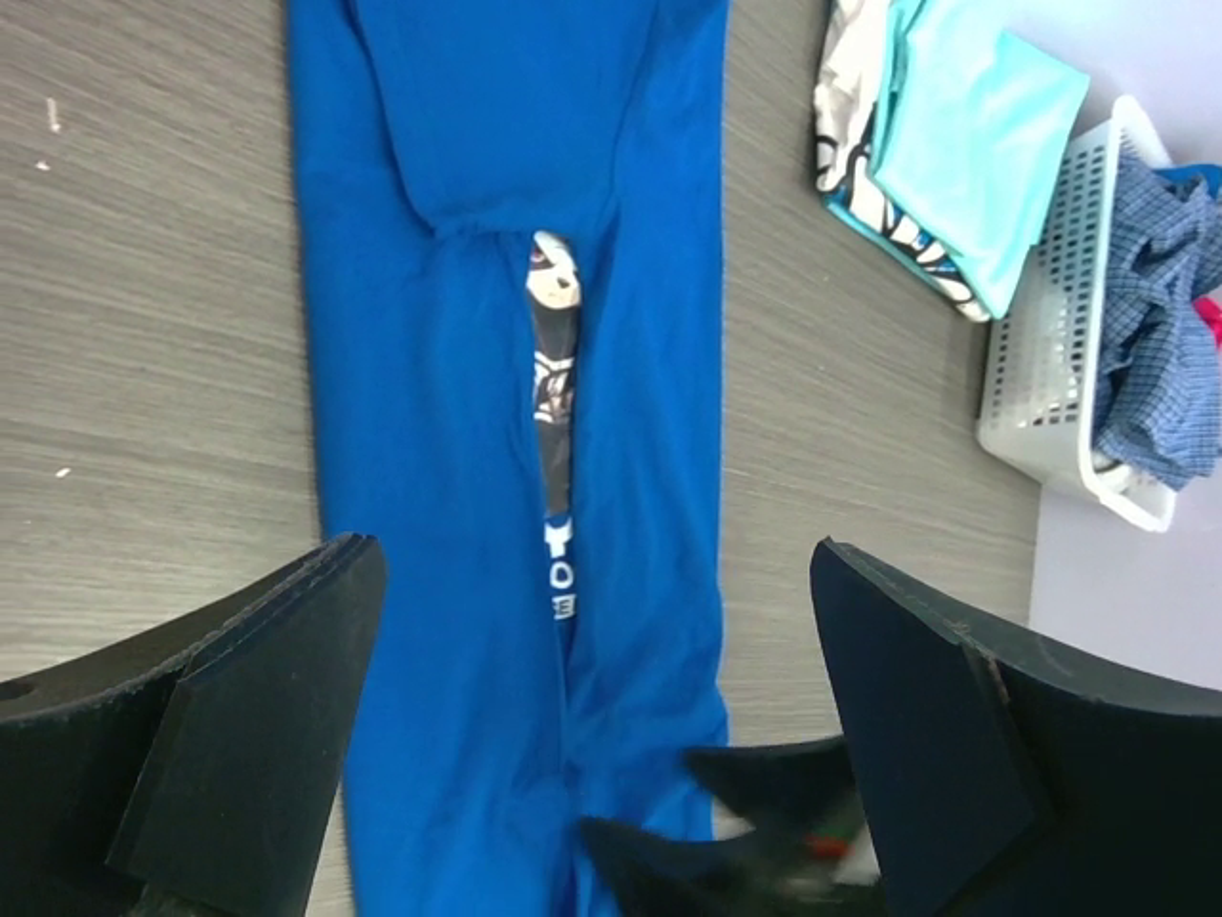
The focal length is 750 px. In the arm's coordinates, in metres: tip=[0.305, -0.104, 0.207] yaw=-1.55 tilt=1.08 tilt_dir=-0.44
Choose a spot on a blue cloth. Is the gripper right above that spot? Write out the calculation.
Blue cloth: pixel (464, 125)
Going straight down, the gripper lands at: (287, 520)
Gap right in the picture ≈ 0.069 m
Gap up in the picture ≈ 0.177 m
Picture right, in the arm's axes = (cos(yaw), sin(yaw)) = (cos(-1.55), sin(-1.55)) = (0.021, -1.000)
Picture up, in the arm's axes = (-sin(yaw), cos(yaw)) = (1.000, 0.021)
Move = gap right × picture right + gap up × picture up = 0.069 × (0.021, -1.000) + 0.177 × (1.000, 0.021) = (0.178, -0.065) m
Goal = tip + move = (0.305, -0.104) + (0.178, -0.065) = (0.483, -0.169) m
Distance to move = √(0.178² + (-0.065)²) = 0.189 m
Lined up (within 0.02 m)? 0.189 ≥ 0.02, so no
